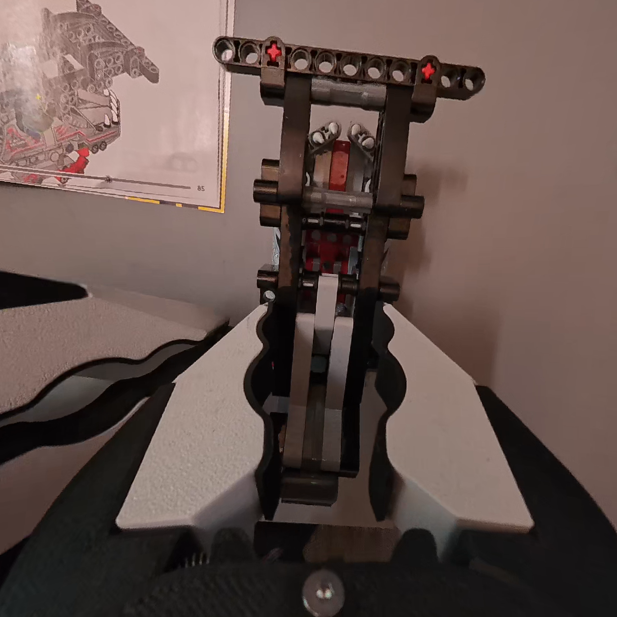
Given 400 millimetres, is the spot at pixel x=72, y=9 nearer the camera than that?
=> yes
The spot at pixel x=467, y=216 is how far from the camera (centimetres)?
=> Maybe 20.4 centimetres.
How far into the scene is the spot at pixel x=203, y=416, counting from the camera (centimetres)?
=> It's 8.2 centimetres away.
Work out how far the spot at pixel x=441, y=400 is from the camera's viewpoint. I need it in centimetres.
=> 8.4 centimetres.
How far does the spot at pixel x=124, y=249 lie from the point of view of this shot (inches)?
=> 8.8 inches, roughly.
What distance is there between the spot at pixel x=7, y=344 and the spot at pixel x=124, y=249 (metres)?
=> About 0.145 metres apart.
